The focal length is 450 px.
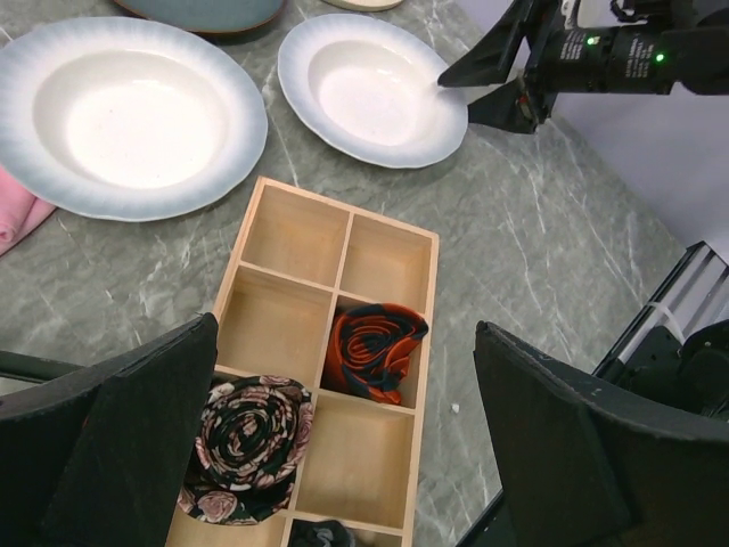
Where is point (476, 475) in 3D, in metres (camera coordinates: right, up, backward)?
(0.094, -0.165, -0.366)

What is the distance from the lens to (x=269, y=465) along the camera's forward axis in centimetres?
26.6

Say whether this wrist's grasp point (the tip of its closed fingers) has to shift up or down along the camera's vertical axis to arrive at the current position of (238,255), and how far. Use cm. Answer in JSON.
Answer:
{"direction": "up", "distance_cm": 3.2}

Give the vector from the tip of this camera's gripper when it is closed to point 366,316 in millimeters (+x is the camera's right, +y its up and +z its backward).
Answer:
(8, -11, -177)

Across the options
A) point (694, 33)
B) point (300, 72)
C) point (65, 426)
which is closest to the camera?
point (65, 426)

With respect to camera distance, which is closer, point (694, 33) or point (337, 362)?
point (337, 362)

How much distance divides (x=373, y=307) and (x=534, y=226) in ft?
0.917

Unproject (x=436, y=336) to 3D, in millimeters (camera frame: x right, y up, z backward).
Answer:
(67, -55, -407)

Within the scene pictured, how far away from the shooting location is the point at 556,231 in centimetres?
51.7

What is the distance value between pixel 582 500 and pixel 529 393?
2.7 cm

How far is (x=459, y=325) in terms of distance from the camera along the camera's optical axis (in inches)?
16.56

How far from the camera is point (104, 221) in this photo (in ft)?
1.154

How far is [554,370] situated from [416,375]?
237mm

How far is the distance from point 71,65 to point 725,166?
0.711 meters

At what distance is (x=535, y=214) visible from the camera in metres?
0.518

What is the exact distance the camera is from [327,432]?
337 millimetres

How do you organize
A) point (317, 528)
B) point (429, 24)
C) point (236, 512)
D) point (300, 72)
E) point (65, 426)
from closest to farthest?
point (65, 426) < point (236, 512) < point (317, 528) < point (300, 72) < point (429, 24)

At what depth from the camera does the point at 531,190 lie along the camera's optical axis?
532 mm

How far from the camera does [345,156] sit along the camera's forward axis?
46.1 cm

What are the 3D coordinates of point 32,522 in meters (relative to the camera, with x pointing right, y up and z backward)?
(-0.052, -0.039, -0.070)

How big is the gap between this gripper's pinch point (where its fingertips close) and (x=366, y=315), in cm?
17.6

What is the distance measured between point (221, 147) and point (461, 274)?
0.254 m

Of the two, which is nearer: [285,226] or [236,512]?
[236,512]

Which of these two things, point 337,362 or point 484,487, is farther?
point 484,487

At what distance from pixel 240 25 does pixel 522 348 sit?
0.485 meters

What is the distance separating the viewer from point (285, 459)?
268mm

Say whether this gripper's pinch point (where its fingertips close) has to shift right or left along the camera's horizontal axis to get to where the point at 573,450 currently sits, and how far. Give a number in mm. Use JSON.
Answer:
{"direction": "right", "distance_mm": 43}
